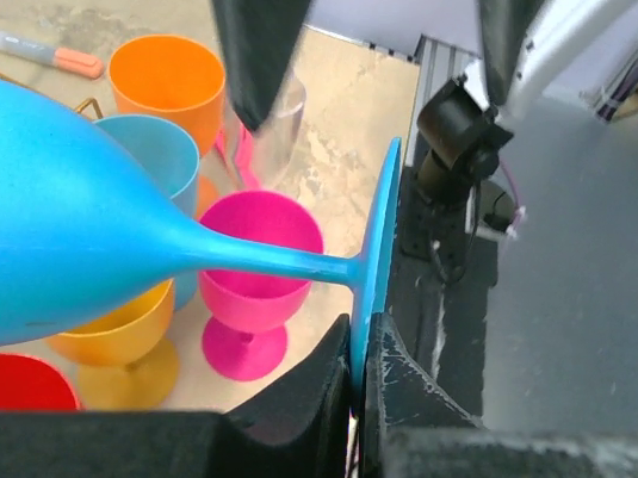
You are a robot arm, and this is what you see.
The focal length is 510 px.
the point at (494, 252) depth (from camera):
560 millimeters
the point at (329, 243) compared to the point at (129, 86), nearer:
the point at (129, 86)
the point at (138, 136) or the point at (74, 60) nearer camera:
the point at (138, 136)
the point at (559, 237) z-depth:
589 millimeters
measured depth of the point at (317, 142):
619 millimeters
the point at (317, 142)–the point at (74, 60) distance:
278 millimeters
